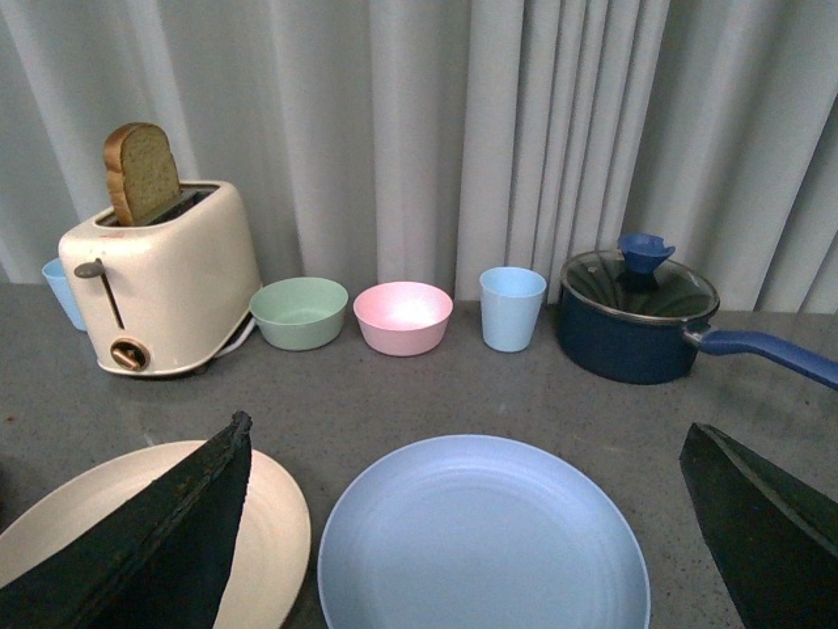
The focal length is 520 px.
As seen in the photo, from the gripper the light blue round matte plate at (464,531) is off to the right.
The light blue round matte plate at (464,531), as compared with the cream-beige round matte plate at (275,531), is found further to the right in the image.
